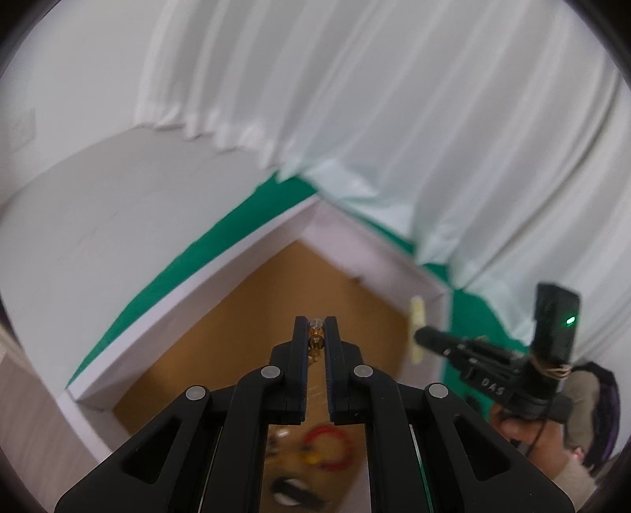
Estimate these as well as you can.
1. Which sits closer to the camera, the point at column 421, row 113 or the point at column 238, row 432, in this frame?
The point at column 238, row 432
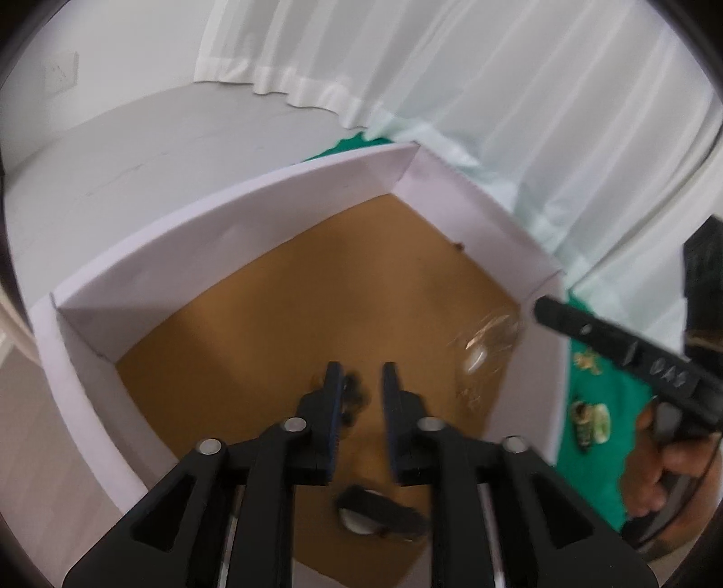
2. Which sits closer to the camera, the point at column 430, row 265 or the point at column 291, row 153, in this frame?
The point at column 430, row 265
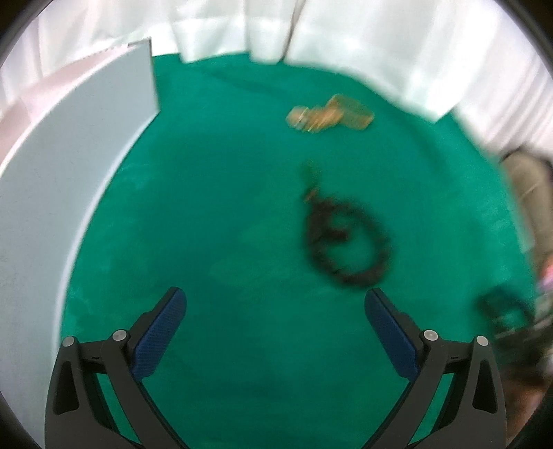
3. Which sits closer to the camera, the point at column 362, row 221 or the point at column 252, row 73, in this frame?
The point at column 362, row 221
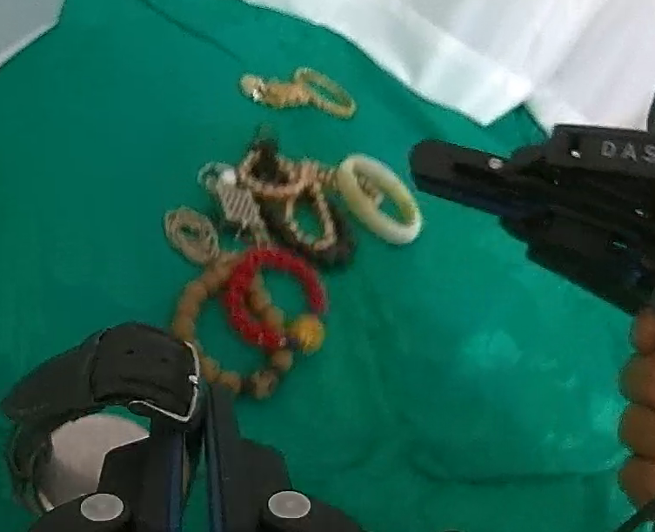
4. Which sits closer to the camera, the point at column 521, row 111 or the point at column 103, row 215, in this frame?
The point at column 103, row 215
